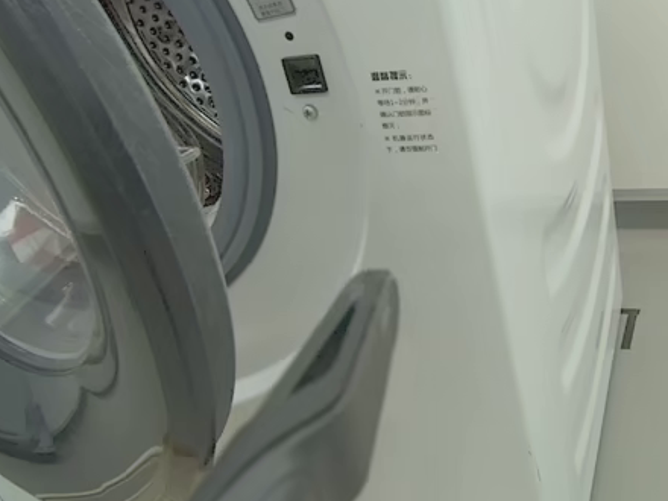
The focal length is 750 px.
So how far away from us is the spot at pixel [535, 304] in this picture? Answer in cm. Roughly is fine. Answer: around 47 cm
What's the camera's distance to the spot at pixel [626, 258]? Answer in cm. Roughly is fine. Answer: around 99 cm
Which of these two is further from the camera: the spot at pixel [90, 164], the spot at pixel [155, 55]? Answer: the spot at pixel [155, 55]
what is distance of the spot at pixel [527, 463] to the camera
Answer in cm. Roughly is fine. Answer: around 48 cm
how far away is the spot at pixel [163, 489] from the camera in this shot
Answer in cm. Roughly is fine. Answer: around 40 cm
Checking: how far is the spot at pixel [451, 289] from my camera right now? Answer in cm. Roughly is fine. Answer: around 43 cm
